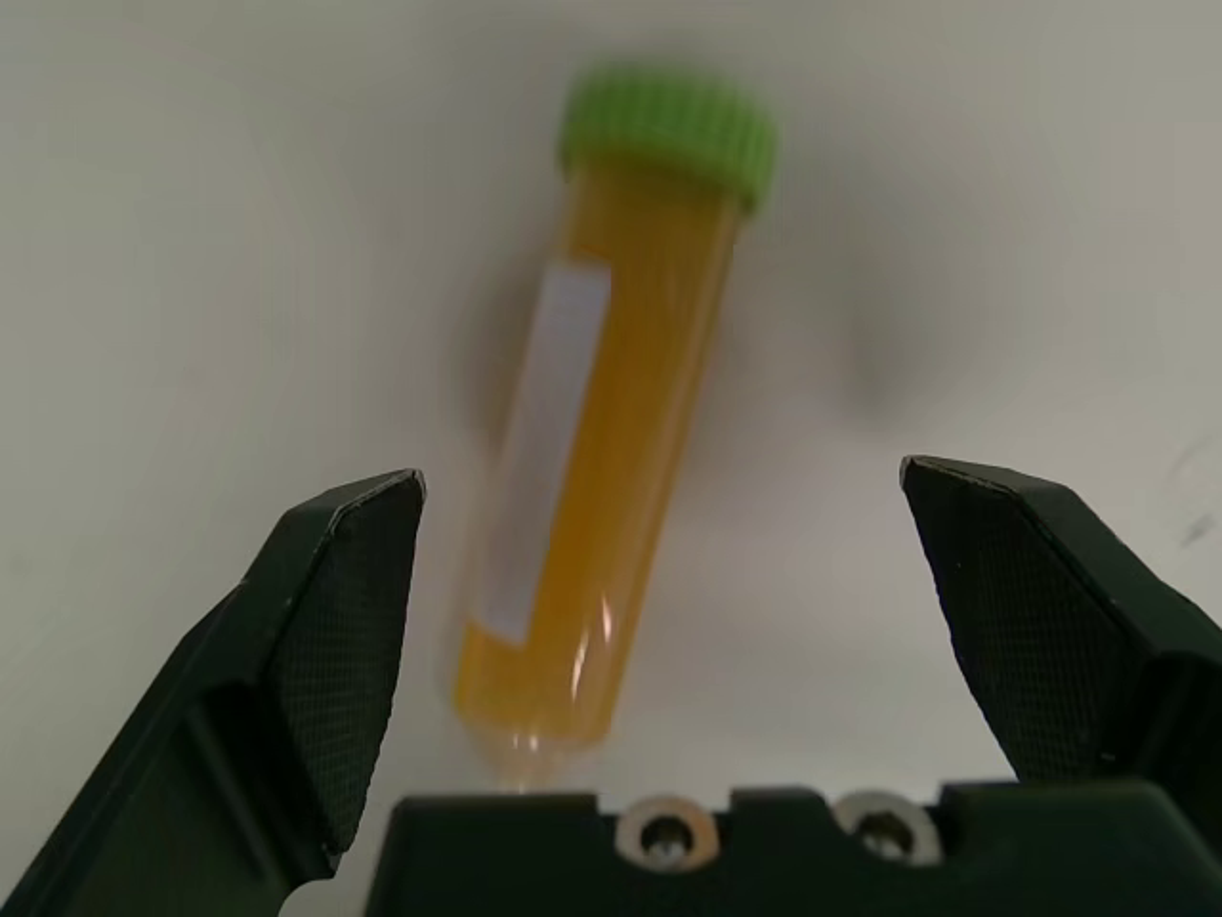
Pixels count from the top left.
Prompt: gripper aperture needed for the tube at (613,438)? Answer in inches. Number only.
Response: 1.1

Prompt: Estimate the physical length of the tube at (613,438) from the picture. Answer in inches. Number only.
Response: 4.3

